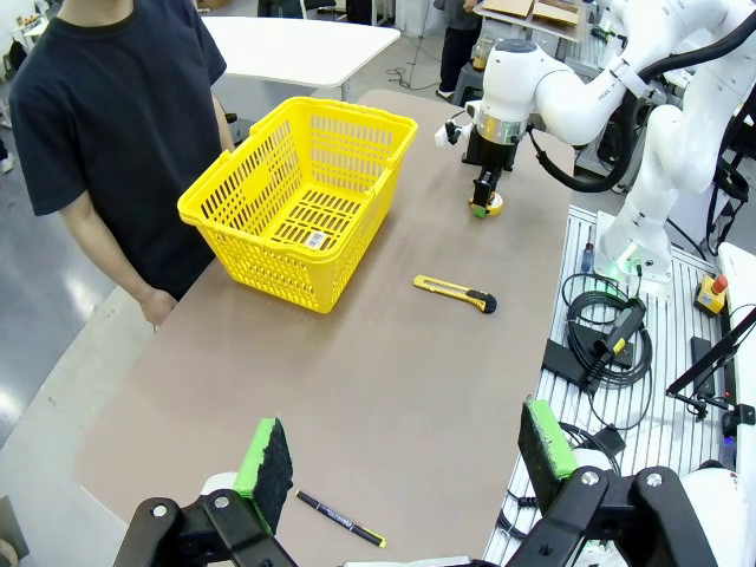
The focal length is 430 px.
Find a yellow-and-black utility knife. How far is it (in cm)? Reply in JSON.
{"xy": [481, 300], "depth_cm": 69.3}
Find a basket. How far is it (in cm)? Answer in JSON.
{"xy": [289, 209], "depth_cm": 81.3}
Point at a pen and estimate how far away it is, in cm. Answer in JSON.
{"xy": [358, 530], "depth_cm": 47.8}
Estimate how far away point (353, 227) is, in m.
0.55
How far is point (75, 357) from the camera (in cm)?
157.2
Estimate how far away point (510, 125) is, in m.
0.67
